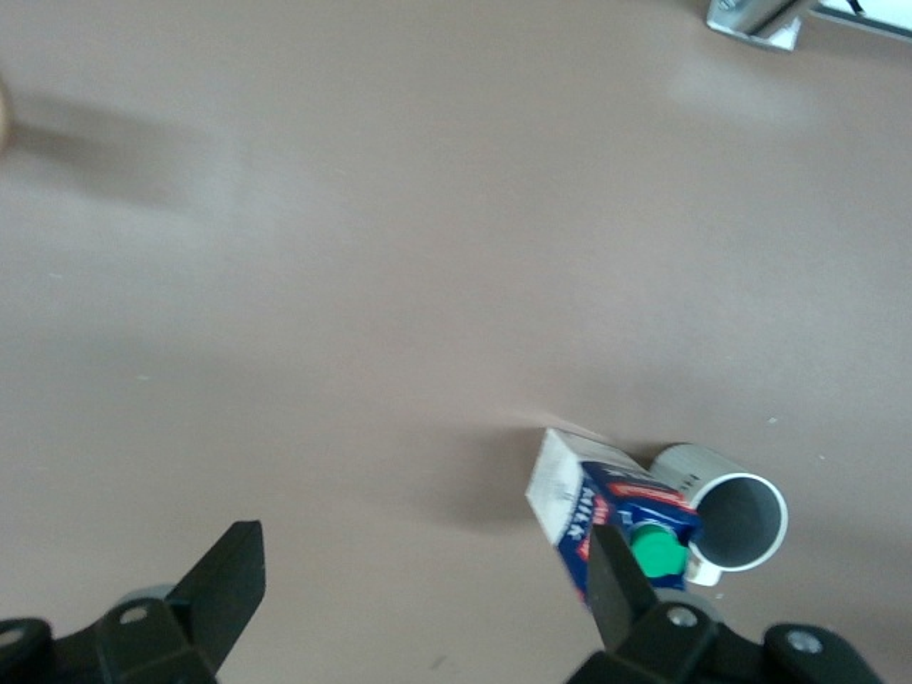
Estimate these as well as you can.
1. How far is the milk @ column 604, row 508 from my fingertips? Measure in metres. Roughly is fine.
The separation between the fingertips and the milk @ column 604, row 508 measures 0.23 m.
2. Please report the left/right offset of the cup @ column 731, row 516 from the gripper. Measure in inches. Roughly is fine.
Lining my fingers up with the cup @ column 731, row 516 takes a sideways move of 10 in right.
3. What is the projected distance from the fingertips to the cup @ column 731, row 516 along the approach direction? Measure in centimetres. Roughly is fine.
Counting only the direction the gripper points, the cup @ column 731, row 516 is ahead of the jaw tips by 33 cm.
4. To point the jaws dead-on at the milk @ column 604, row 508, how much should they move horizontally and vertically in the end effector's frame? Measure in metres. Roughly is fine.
To center the milk @ column 604, row 508 on the tool axis, the gripper moves 0.11 m right and 0.06 m down.
